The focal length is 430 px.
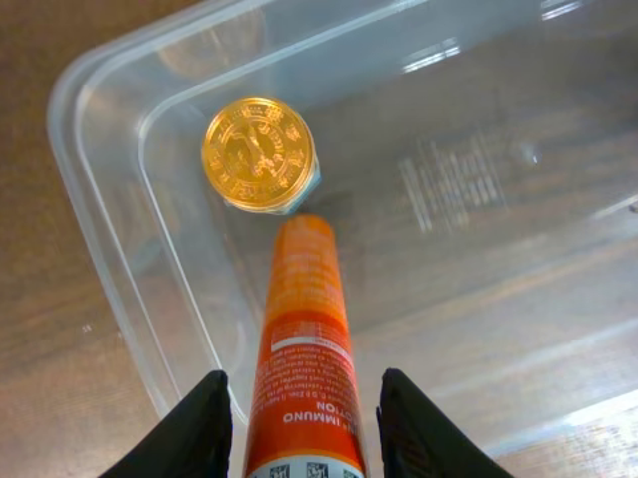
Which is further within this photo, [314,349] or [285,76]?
[285,76]

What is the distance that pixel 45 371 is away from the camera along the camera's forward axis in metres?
0.211

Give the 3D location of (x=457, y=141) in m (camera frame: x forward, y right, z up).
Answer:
(0.204, 0.065, 0.046)

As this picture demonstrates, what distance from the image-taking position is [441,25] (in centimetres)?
20.0

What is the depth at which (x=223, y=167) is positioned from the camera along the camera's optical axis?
0.149 m

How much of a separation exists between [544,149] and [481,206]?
0.130 feet

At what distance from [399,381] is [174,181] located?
158 mm

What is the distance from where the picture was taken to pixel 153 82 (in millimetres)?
120

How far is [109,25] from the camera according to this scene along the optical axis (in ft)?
0.664

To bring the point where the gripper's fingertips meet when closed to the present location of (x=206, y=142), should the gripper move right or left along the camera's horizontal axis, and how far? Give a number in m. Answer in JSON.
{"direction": "left", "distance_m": 0.036}

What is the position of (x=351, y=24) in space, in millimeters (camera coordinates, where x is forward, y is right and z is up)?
(201, 15, 100)

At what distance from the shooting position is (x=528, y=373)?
21.2 cm

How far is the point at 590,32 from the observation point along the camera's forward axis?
20.3 centimetres

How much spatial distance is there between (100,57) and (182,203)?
0.105 meters

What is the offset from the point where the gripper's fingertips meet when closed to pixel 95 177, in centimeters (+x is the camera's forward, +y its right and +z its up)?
(1.4, -5.5, 5.0)

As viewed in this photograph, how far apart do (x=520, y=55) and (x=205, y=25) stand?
0.524 feet

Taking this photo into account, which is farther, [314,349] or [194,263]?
[194,263]

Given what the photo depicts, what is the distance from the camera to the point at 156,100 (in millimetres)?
128

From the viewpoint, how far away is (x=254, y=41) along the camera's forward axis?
0.123 m

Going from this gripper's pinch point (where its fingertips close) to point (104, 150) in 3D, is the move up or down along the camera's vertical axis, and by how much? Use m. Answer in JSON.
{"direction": "up", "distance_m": 0.058}

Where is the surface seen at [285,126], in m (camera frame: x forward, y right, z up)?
(0.148, -0.012, 0.039)

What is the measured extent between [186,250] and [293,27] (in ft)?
0.381

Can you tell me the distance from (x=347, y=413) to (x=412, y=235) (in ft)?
0.416

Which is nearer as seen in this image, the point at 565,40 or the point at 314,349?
the point at 314,349

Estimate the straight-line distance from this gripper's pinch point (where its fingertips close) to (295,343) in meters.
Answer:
0.015
